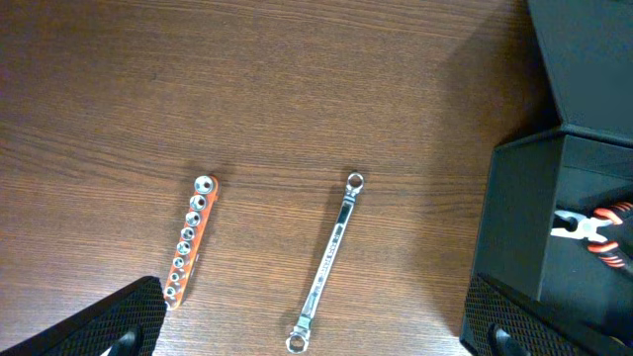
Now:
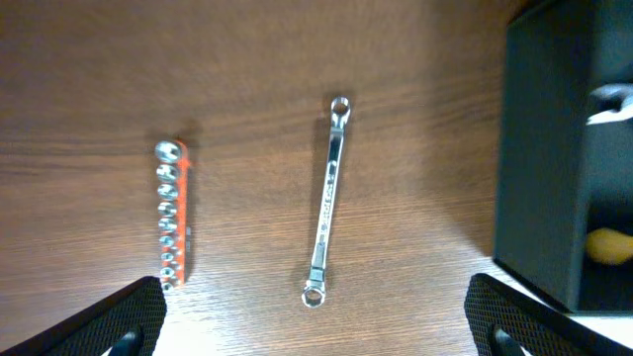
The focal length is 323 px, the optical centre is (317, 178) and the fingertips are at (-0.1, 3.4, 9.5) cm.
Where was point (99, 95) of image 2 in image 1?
[156, 124]
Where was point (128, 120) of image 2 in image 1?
[174, 149]
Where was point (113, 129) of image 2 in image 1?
[158, 154]
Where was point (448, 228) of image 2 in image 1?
[426, 303]
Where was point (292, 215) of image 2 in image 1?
[293, 262]
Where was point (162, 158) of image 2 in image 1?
[197, 189]
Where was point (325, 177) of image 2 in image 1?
[331, 235]
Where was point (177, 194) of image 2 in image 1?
[199, 222]
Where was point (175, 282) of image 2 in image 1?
[172, 303]
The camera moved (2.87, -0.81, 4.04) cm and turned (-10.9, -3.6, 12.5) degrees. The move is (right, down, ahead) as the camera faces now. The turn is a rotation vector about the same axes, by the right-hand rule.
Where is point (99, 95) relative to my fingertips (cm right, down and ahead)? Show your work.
In image 1: (156, 124)
Lens distortion: small
With the camera's turn undone = (156, 124) rotated by (10.9, 3.6, -12.5) degrees = (160, 96)
Disparity in x = 160 - 99 = 61 px
Pixels from centre = 160 - 317 = -157 px
Depth = (focal length * move right - pixels from centre * move ahead) / disparity = (323 * 2.87 - (-157) * 4.04) / 61 = (927.01 - (-634.28)) / 61 = 1561.29 / 61 = 25.6 cm
Right of the camera ≈ -17.6 cm
Down from the camera ≈ -6.7 cm
Offset = (right, down, depth) - fingertips = (-17.6, -6.7, 25.6) - (-0.1, 3.4, 9.5) = (-17.5, -10.1, 16.1) cm
Is that point where the fingertips would close? no
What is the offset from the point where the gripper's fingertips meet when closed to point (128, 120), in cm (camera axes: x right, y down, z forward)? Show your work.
In image 1: (174, 149)
Lens distortion: small
With the camera's turn undone = (174, 149) rotated by (10.9, 3.6, -12.5) degrees = (185, 117)
Disparity in x = 185 - 128 = 57 px
Pixels from centre = 185 - 317 = -132 px
Depth = (focal length * move right - pixels from centre * move ahead) / disparity = (323 * 2.87 - (-132) * 4.04) / 57 = (927.01 - (-533.28)) / 57 = 1460.29 / 57 = 25.6 cm
Right of the camera ≈ -15.2 cm
Down from the camera ≈ -4.7 cm
Offset = (right, down, depth) - fingertips = (-15.2, -4.7, 25.6) - (-0.1, 3.4, 9.5) = (-15.1, -8.1, 16.1) cm
Is that point where the fingertips would close? no
